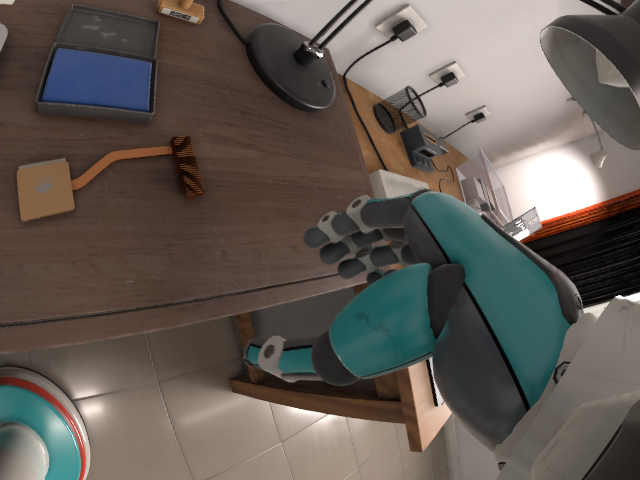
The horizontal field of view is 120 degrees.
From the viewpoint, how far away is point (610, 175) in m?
1.23

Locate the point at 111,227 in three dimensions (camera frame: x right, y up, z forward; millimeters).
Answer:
(-158, 9, 194)

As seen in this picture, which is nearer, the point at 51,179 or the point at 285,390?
the point at 51,179

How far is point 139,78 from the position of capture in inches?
8.63

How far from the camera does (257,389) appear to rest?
0.87 meters

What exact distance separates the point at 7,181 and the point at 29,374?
0.72 m

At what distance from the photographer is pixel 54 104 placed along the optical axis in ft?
0.52

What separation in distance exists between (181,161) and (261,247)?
11.3 cm

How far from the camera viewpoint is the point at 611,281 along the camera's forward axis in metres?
1.22

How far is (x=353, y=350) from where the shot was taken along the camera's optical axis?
61 millimetres

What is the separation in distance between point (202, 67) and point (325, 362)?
1.140 feet

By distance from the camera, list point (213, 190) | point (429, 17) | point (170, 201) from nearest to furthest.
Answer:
1. point (170, 201)
2. point (213, 190)
3. point (429, 17)

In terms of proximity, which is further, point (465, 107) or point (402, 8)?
point (465, 107)

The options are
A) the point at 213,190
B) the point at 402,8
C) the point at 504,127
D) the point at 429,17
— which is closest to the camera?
the point at 213,190

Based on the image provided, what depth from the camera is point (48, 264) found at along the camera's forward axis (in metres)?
0.15

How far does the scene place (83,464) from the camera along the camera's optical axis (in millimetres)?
458

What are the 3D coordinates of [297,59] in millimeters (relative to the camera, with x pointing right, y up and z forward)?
(-33, 261, 388)

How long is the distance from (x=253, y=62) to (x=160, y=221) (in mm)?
254

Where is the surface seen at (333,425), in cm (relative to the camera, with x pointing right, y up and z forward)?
(6.4, -88.1, 126.7)

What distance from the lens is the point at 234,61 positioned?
33.2 cm

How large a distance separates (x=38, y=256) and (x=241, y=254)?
178mm

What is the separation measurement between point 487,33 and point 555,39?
46.4cm

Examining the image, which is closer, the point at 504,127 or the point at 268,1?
the point at 268,1
